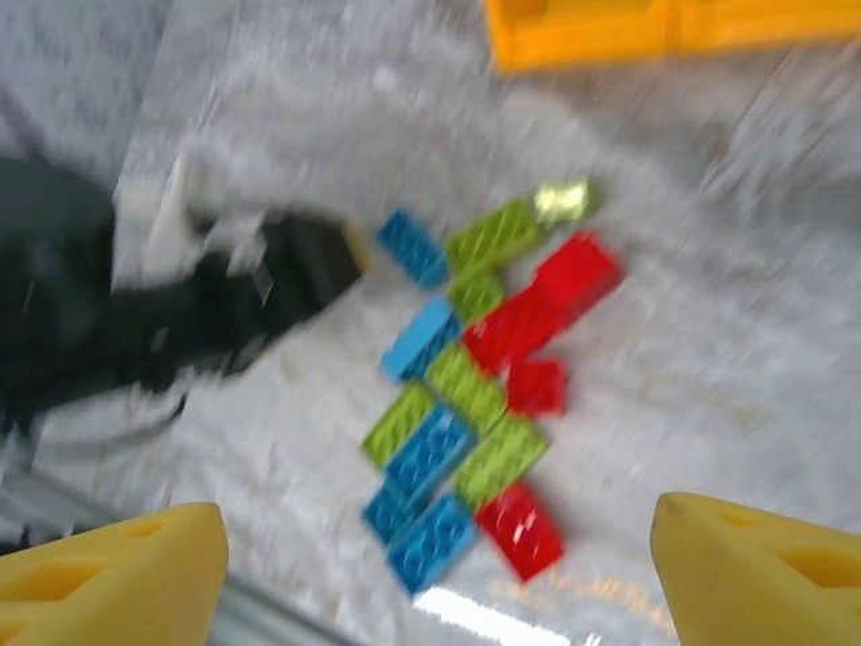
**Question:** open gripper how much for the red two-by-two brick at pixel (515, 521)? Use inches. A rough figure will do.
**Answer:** 2 inches

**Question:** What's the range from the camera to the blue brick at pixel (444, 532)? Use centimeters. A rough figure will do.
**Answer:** 32 centimeters

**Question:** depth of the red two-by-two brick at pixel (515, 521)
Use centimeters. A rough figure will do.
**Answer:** 30 centimeters

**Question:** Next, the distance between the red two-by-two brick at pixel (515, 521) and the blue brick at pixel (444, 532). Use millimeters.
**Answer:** 49 millimeters

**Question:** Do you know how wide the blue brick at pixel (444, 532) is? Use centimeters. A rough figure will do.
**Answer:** 3 centimeters

